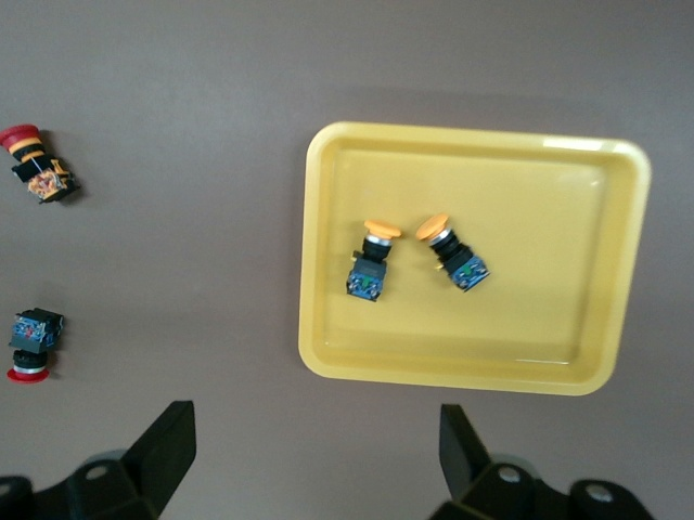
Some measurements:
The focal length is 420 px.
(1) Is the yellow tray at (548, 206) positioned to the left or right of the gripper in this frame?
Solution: right
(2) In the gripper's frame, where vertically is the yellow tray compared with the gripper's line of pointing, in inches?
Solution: up by 3.4
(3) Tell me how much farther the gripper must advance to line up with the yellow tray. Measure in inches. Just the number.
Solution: 11.0
